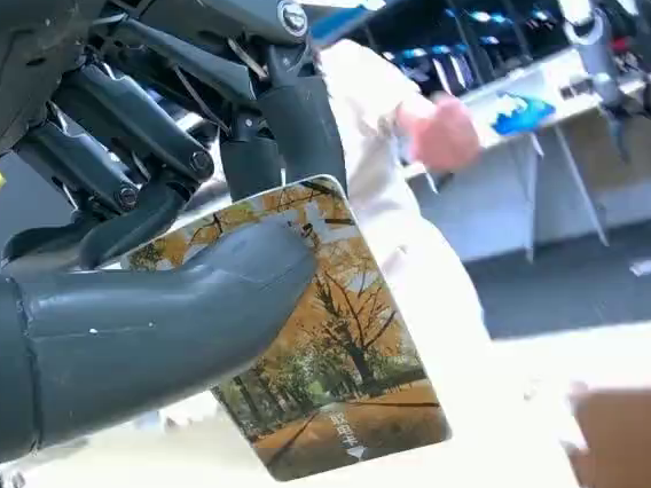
[INFO] farther one between the spot at pixel <185, 449> and the spot at pixel <515, 117>: spot at pixel <515, 117>
[INFO] more distant: the spot at pixel <621, 94> or the spot at pixel <455, 380>: spot at pixel <621, 94>
[INFO] Distance (the spot at pixel <644, 415>, the spot at pixel <185, 449>) (cm): 51.3
[INFO] estimated depth of the spot at pixel <644, 415> (cm): 16.0
[INFO] measured distance the spot at pixel <602, 36> to the spot at pixel <455, 380> (cm): 140.1
[INFO] Euclidean the spot at pixel <464, 376>–the spot at pixel <515, 117> (cm): 171.6
